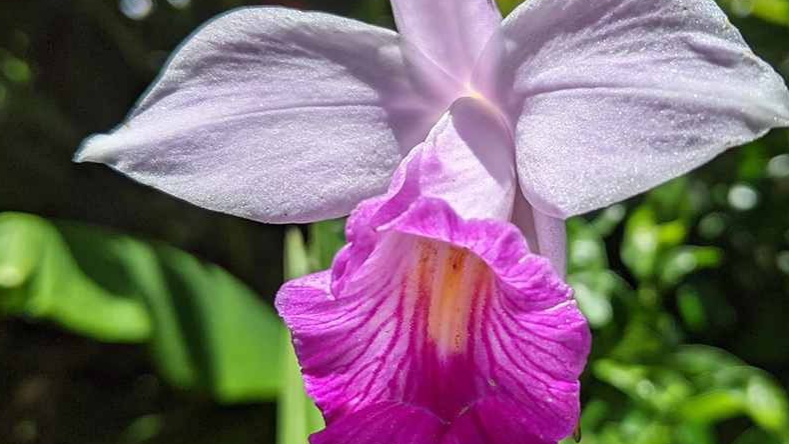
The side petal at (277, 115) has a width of 2.2 cm.
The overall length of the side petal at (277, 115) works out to 3.9 cm.
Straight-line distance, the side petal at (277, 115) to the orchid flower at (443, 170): 1.9 cm.
